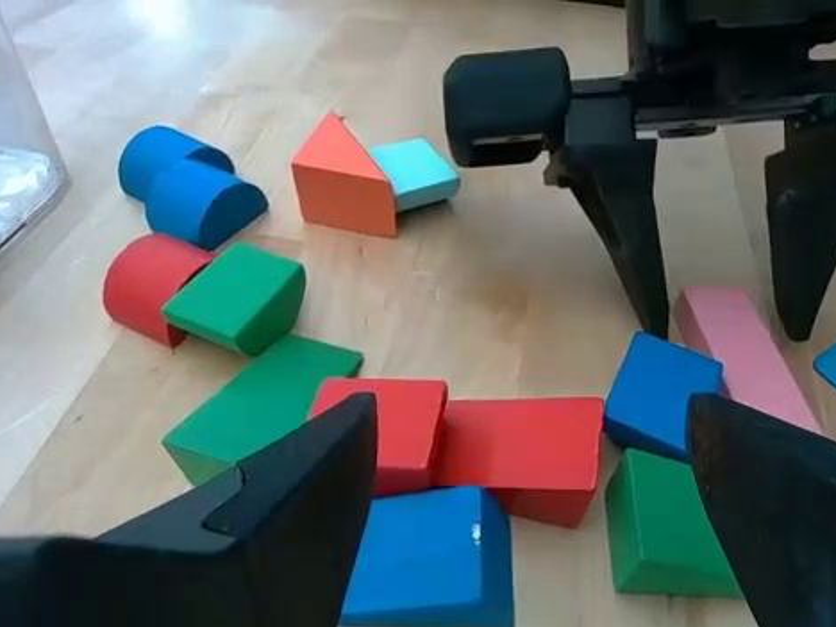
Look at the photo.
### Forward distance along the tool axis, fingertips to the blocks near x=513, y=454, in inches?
1.6

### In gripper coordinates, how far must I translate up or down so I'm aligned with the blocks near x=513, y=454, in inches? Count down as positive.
1.2

